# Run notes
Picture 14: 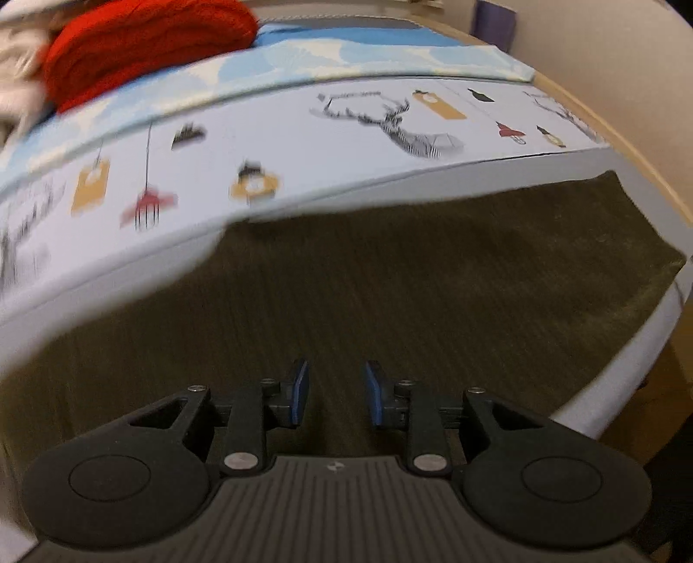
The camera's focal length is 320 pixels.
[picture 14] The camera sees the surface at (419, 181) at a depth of 37.8 cm.
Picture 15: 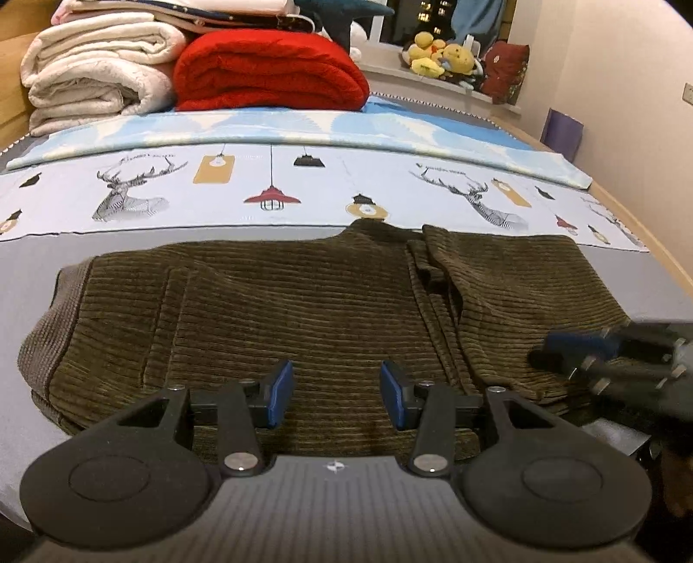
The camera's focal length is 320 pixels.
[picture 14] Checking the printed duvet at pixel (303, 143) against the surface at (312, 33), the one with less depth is the printed duvet at pixel (303, 143).
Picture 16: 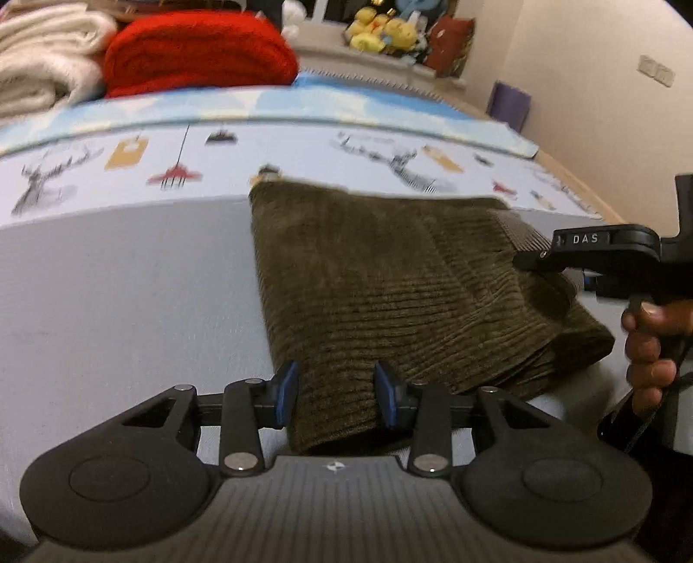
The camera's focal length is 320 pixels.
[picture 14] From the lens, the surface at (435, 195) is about 36.5 cm away.
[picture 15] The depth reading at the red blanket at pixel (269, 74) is 74.9 cm.
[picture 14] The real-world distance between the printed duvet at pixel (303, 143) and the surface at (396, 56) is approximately 56.1 cm.
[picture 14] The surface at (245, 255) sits 25.9 cm from the camera.
